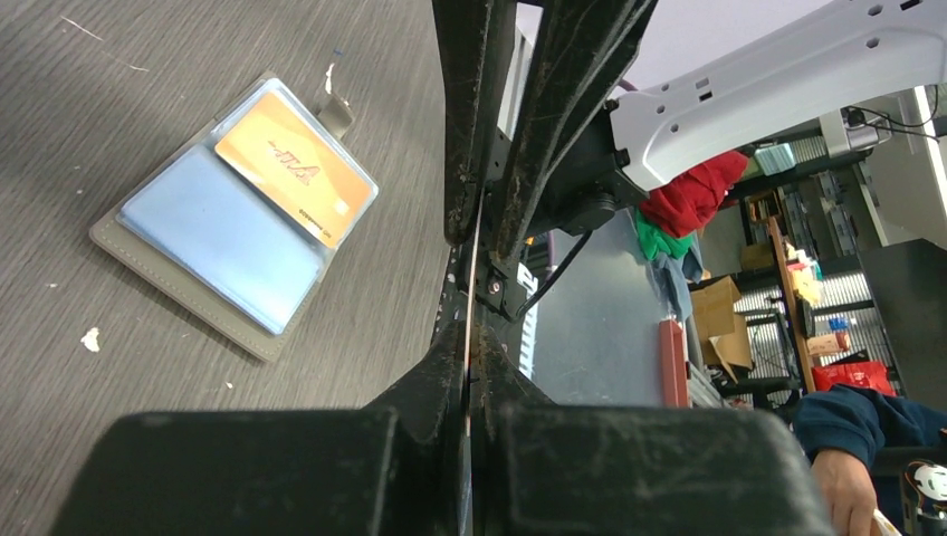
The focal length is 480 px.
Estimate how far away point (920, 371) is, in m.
2.529
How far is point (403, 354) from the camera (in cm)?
34.3
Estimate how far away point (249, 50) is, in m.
0.305
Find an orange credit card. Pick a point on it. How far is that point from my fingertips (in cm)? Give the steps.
Where the fingertips would meet: pixel (465, 329), depth ≈ 14.9 cm
Orange credit card: pixel (274, 150), depth ≈ 27.9 cm
Ahead = object depth − fingertip depth = 27.9 − 14.9 = 13.0 cm
Right of the fingertips ≈ -11.3 cm
Down from the fingertips ≈ -8.8 cm
Total distance = √(ahead² + right² + down²) = √(13.0² + (-11.3)² + (-8.8)²) = 19.3 cm
